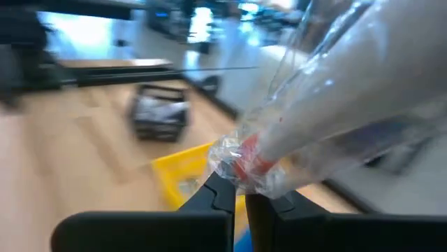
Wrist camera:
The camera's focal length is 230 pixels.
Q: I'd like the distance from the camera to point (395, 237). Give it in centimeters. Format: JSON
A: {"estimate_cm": 3.4}
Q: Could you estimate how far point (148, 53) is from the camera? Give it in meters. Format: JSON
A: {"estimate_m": 3.142}
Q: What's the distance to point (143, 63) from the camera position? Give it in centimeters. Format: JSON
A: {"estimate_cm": 72.8}
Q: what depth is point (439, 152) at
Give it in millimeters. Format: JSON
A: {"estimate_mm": 2832}
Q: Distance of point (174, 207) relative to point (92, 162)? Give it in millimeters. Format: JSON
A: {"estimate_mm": 157}
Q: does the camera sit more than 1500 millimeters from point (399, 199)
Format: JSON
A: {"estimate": true}
